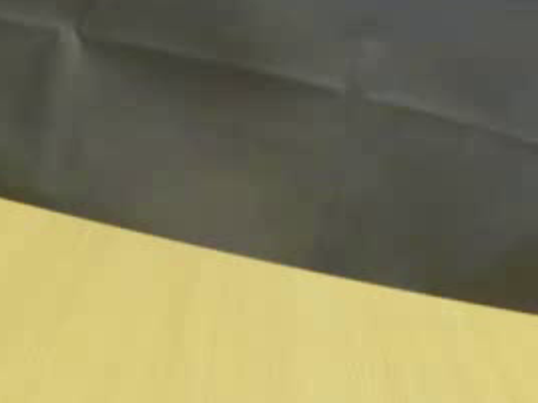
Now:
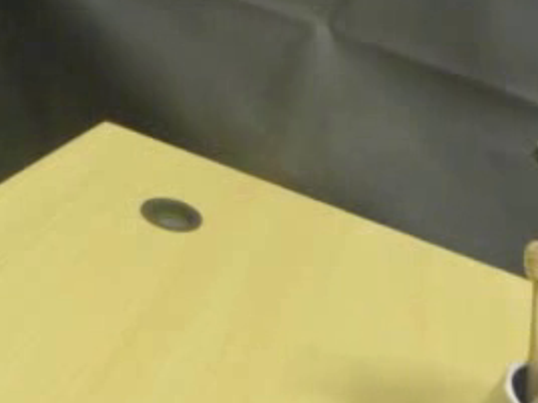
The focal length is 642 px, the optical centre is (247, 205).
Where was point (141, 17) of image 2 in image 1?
out of view
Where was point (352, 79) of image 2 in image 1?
[102, 81]
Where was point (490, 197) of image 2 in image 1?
[262, 186]
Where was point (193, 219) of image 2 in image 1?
out of view
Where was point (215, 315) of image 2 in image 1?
out of view
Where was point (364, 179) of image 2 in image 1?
[130, 186]
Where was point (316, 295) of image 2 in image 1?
[50, 322]
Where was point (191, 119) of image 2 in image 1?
out of view
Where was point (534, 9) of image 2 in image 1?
out of view
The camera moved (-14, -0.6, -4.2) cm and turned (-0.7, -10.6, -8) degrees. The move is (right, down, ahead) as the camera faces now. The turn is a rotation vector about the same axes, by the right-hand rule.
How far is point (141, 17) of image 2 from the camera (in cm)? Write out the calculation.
Match in image 1: out of view, so can't triangulate
Estimated depth: about 82.6 cm
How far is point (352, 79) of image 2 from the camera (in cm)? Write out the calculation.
Match in image 1: (102, 81)
Lens distortion: too large to triangulate
Estimated depth: about 77.8 cm
